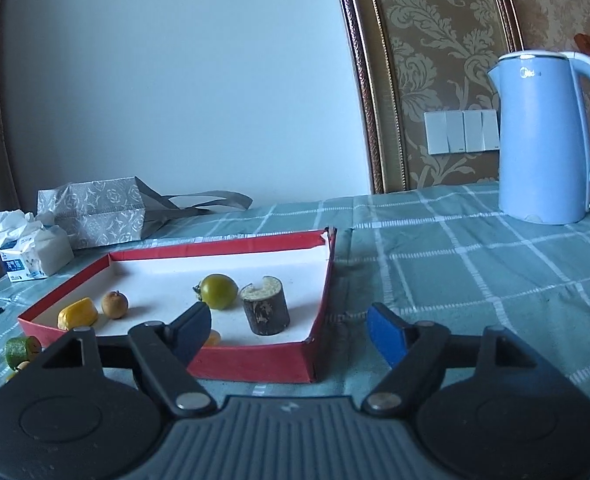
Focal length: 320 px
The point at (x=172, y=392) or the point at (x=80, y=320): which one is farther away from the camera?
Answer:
point at (x=80, y=320)
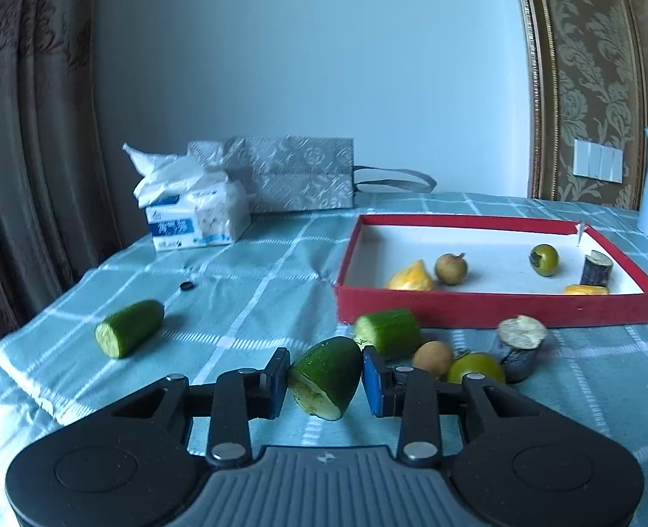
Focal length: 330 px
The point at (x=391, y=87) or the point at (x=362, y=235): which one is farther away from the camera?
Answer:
point at (x=391, y=87)
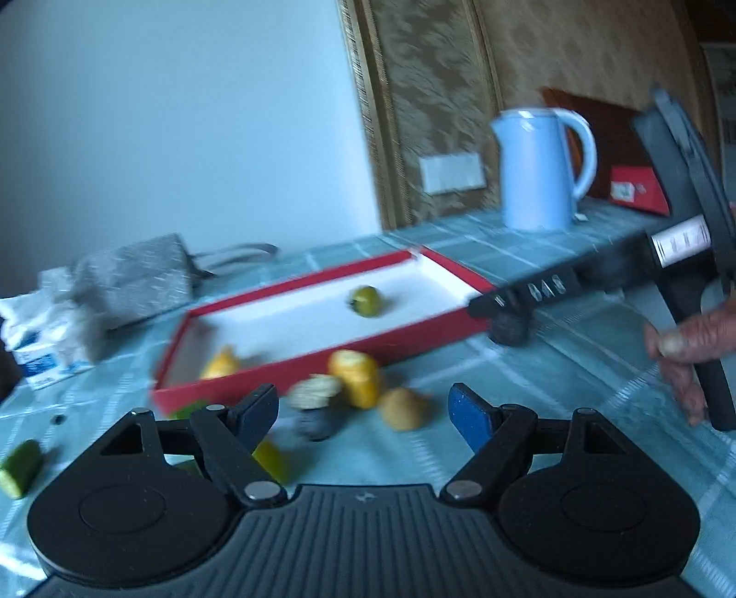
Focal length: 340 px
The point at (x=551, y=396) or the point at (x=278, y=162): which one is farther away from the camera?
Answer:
point at (x=278, y=162)
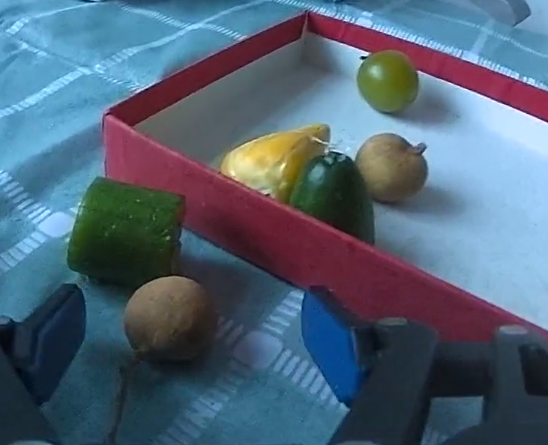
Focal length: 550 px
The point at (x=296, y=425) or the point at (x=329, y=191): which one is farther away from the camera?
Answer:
point at (x=329, y=191)
